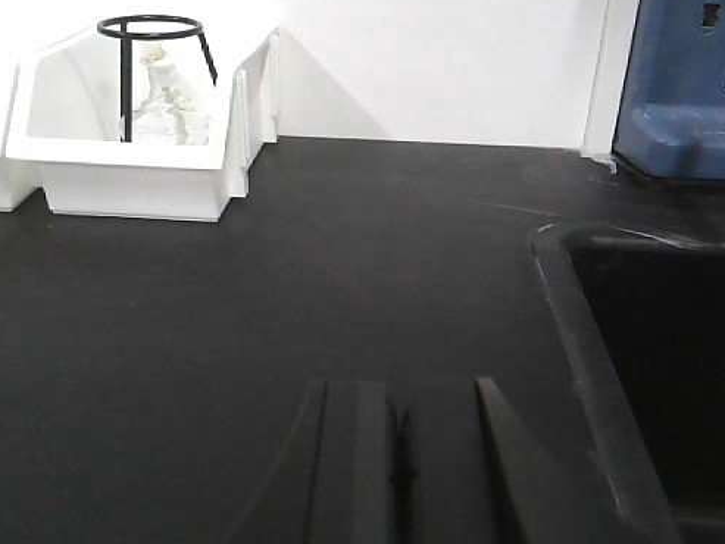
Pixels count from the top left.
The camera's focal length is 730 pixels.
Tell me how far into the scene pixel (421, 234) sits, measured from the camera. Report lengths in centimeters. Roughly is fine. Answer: Depth: 56 cm.
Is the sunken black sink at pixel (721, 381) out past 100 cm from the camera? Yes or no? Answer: no
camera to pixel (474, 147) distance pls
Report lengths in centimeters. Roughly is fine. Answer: 74 cm, roughly.
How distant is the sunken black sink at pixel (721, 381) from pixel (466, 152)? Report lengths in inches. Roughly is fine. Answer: My estimate is 12 in.
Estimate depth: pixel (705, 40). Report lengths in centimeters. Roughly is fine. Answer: Roughly 66 cm from the viewpoint.
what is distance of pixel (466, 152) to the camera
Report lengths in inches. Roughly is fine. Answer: The depth is 29 in.
